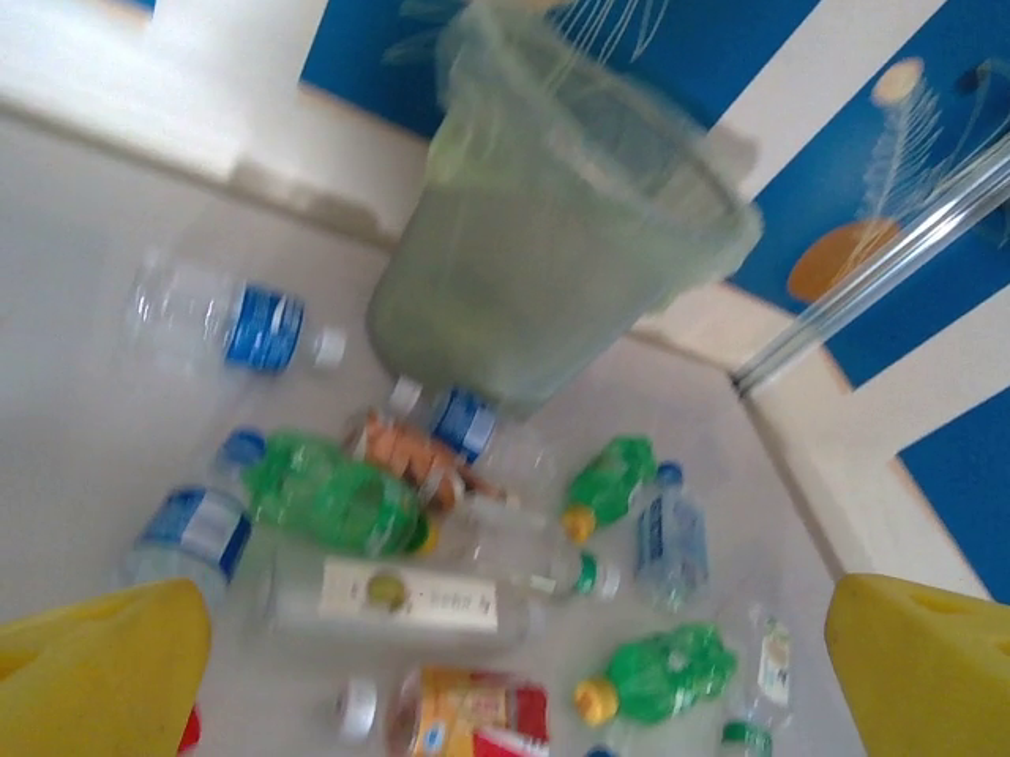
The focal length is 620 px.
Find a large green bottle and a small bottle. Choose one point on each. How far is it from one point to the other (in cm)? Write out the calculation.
Large green bottle: at (327, 497), depth: about 37.5 cm
Small bottle: at (194, 540), depth: about 34.5 cm
Difference across the image: about 6.8 cm
Depth difference = 37.5 - 34.5 = 3.0 cm
Total distance = sqrt(difference across the image^2 + depth difference^2) = sqrt(6.8^2 + 3.0^2) = 7.4 cm
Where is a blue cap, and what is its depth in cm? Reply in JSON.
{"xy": [668, 473], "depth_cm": 67.2}
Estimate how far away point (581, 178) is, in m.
0.409
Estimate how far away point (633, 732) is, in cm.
48.6
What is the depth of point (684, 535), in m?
0.591
